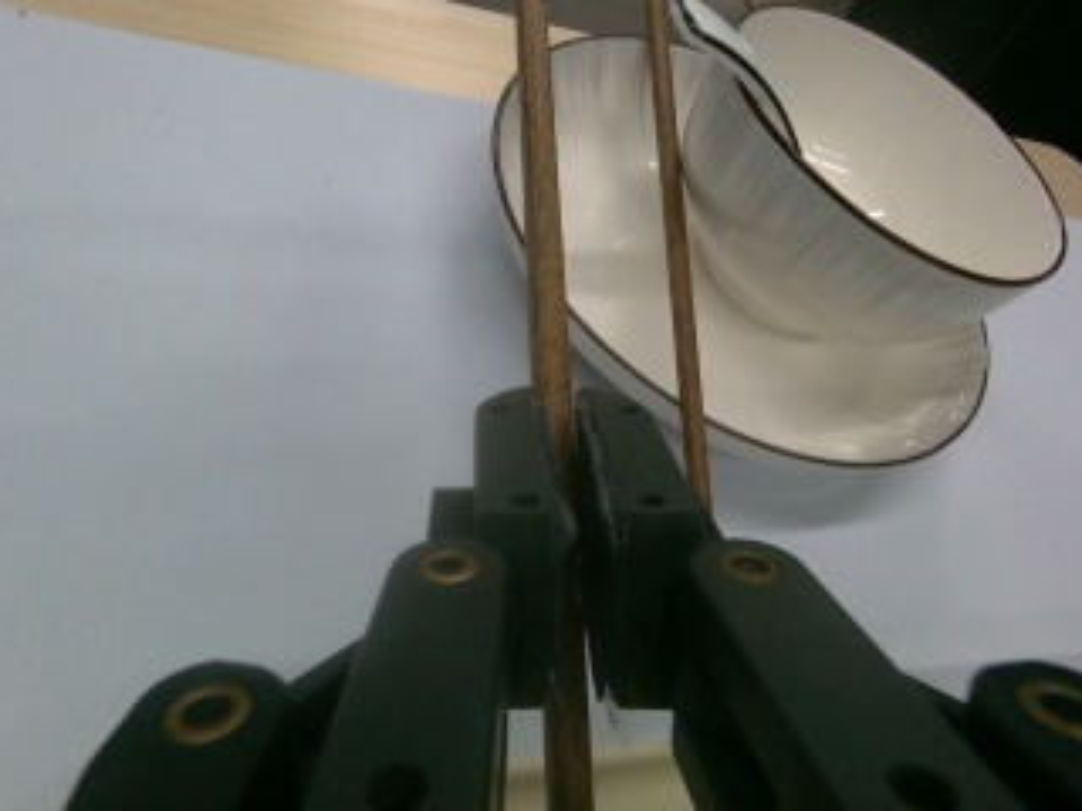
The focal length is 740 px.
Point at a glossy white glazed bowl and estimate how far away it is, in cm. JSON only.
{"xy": [877, 234], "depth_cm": 17.9}
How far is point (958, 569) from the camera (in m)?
0.23
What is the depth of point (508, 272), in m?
0.23
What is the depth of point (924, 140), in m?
0.24
